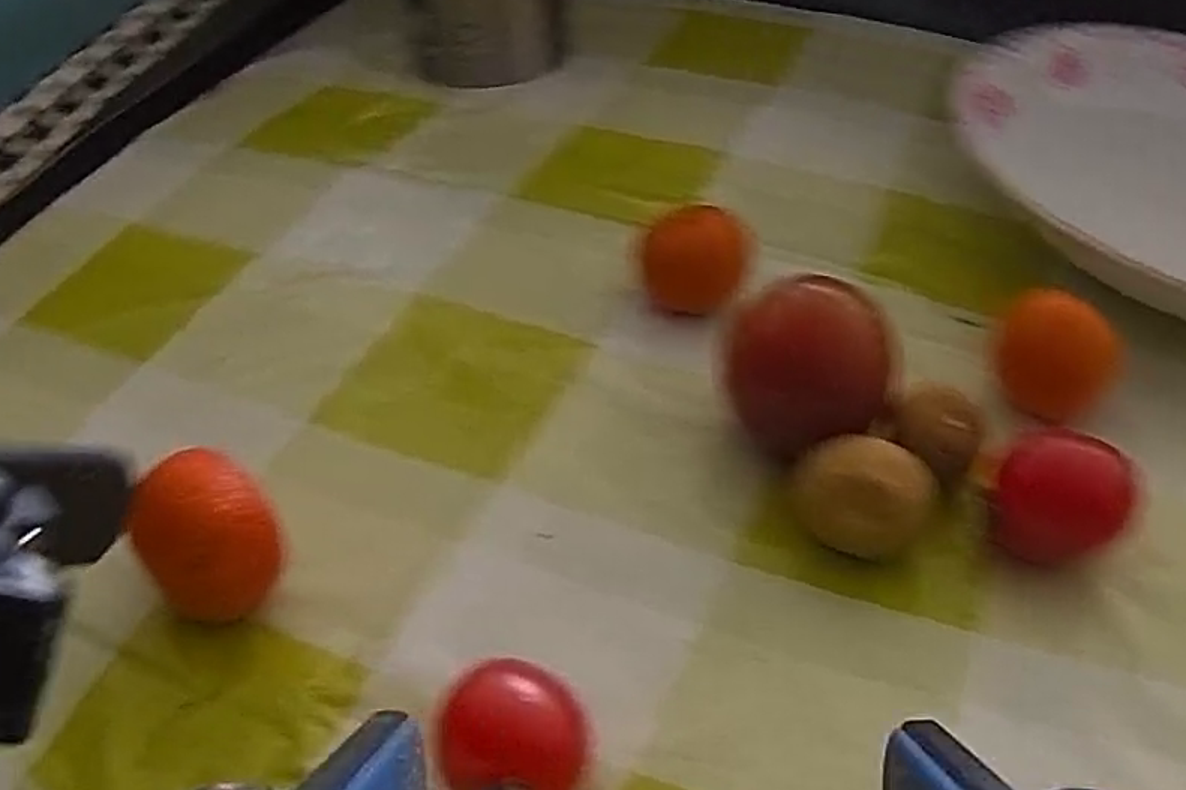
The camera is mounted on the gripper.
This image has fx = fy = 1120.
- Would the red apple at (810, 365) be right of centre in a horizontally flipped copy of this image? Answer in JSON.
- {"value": "no"}
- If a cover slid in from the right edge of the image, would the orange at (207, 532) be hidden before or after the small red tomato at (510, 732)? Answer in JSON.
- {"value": "after"}
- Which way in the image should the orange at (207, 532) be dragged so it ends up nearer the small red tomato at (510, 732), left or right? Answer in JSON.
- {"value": "right"}
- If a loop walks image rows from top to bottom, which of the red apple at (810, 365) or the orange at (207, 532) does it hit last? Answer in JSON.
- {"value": "the orange"}
